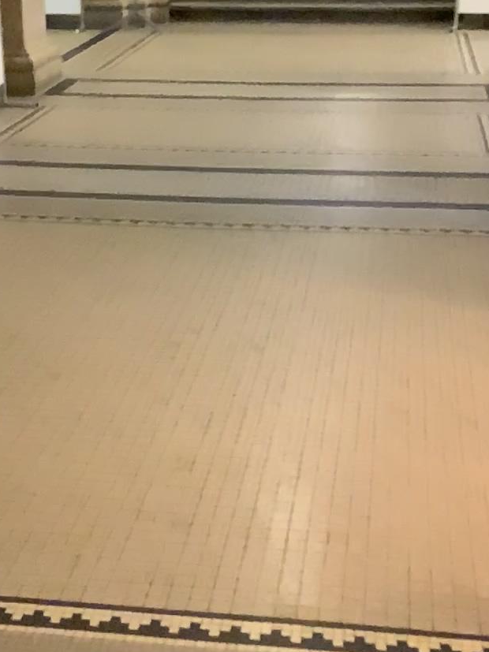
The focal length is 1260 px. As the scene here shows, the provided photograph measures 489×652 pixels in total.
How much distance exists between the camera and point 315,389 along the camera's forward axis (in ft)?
11.6

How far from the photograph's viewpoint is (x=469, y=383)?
3591 millimetres

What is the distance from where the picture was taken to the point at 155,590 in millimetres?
2584

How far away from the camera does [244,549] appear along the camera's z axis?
2742 millimetres

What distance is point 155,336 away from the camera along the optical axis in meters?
3.94

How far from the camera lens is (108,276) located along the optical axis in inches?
177

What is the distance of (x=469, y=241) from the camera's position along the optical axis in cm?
488
